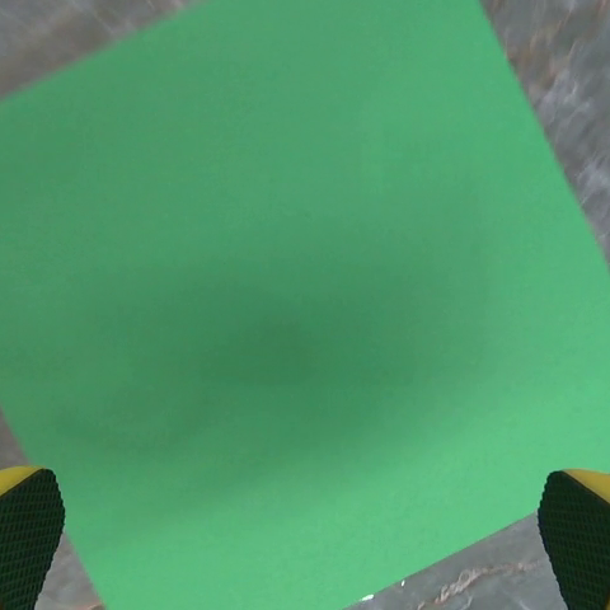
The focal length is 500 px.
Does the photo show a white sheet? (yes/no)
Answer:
No.
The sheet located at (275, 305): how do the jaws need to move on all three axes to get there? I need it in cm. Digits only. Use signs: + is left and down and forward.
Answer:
(0.8, -0.5, 7.1)
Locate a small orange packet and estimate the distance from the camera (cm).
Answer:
Not visible.
